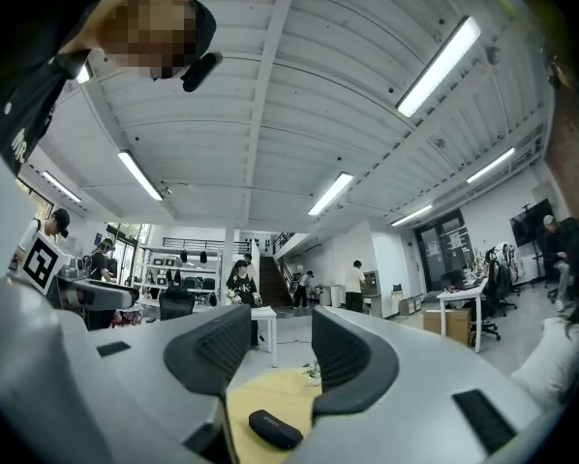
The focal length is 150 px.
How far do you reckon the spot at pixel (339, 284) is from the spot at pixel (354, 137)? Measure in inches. About 182.2 inches
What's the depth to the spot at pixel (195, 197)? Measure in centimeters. About 289.7 centimeters
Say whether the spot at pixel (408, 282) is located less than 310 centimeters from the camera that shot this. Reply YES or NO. NO
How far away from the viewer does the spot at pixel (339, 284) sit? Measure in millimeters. About 5011 millimeters
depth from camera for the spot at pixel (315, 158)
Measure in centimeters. About 221.0 centimeters
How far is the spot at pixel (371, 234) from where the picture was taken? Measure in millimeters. About 4077 millimeters
